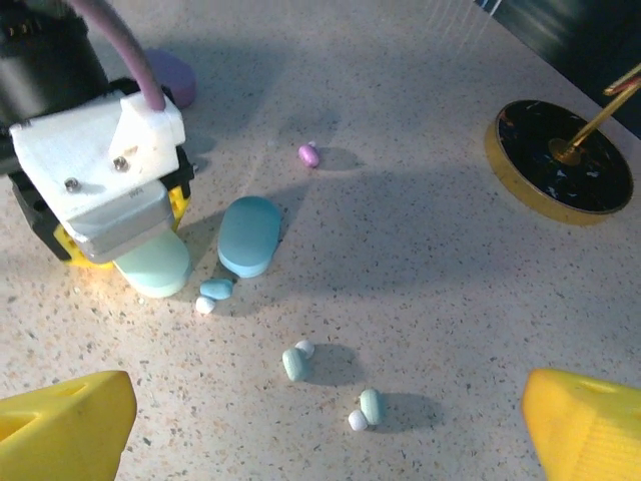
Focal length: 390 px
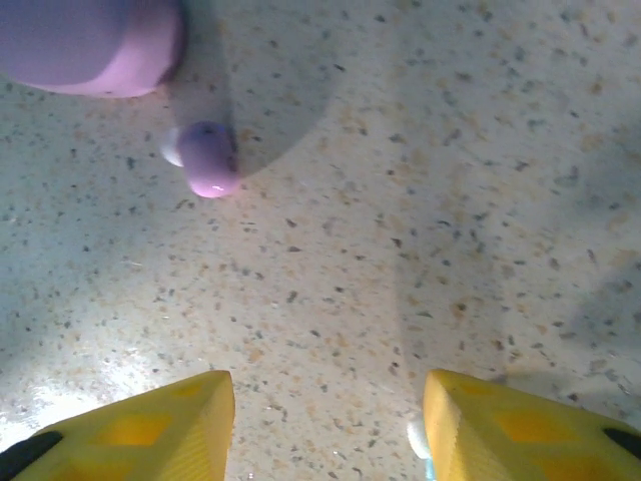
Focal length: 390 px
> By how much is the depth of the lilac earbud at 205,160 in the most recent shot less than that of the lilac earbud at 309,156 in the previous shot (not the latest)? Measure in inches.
9.1 in
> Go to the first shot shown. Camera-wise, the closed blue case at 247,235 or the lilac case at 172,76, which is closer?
The closed blue case
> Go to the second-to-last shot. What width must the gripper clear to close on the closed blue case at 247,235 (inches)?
1.6 in
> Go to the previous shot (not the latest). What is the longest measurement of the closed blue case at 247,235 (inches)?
2.3 in
